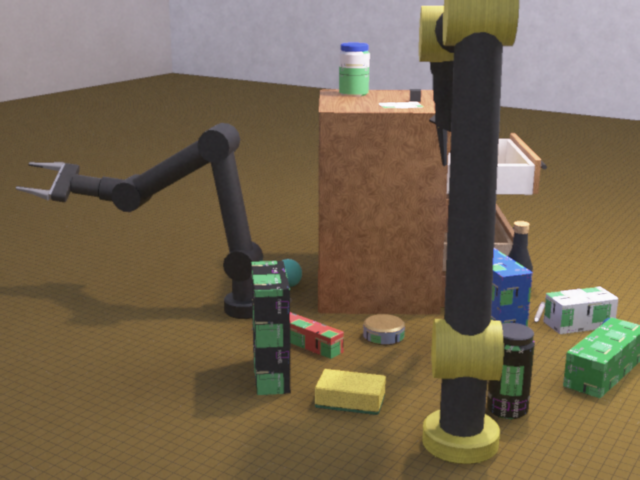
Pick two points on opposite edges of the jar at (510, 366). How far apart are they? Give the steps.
Real size ~ 16.4 cm
Edge pixels: (506, 418), (515, 323)
Apparent size = sqrt((515 - 506)**2 + (418 - 323)**2) = 95 px
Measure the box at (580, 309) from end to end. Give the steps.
Real size ~ 14.9 cm
Edge pixels: (544, 314), (616, 306)
Apparent size = sqrt((616 - 544)**2 + (314 - 306)**2) = 72 px
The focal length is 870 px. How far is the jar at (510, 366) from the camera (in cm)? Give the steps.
Depth = focal length * real size / apparent size = 870 * 16.4 / 95 = 150.2 cm
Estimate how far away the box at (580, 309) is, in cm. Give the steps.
Depth = focal length * real size / apparent size = 870 * 14.9 / 72 = 180.0 cm
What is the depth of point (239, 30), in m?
5.183
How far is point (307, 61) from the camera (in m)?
4.986
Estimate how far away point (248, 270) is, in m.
1.852
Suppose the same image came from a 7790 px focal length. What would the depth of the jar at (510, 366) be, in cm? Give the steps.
Depth = focal length * real size / apparent size = 7790 * 16.4 / 95 = 1344.8 cm
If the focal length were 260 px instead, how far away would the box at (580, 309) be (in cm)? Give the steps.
Depth = focal length * real size / apparent size = 260 * 14.9 / 72 = 53.8 cm
